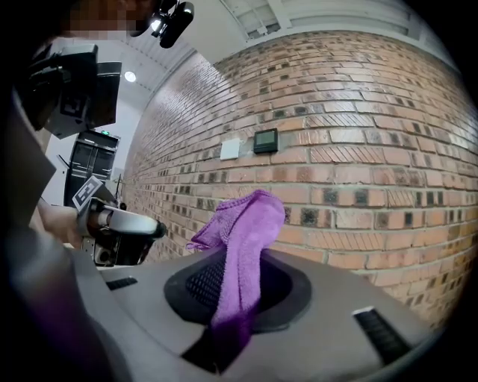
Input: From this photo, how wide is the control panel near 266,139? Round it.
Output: About 9 cm.
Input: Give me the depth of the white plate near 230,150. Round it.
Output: About 46 cm from the camera.
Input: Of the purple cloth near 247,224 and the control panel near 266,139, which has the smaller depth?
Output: Looks like the purple cloth.
